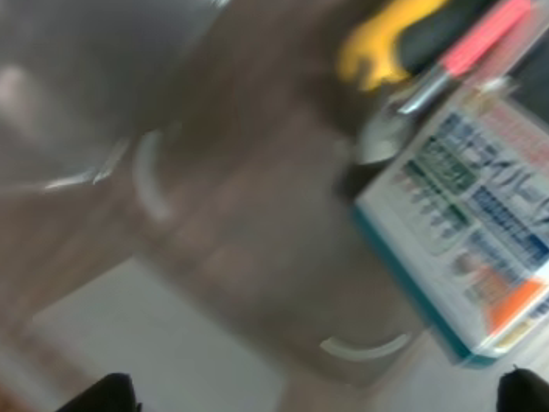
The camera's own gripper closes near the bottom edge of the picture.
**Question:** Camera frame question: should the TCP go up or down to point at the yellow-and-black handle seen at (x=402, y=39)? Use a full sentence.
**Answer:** For the jaws to point directly at the yellow-and-black handle seen at (x=402, y=39), the camera frame direction is up.

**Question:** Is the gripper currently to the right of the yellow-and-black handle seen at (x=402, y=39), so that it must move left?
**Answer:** No

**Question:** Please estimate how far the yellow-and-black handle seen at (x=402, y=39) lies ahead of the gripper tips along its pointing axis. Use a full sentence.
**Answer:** In the gripper's forward direction, the gap from the tips to the yellow-and-black handle seen at (x=402, y=39) measures 11.0 cm.

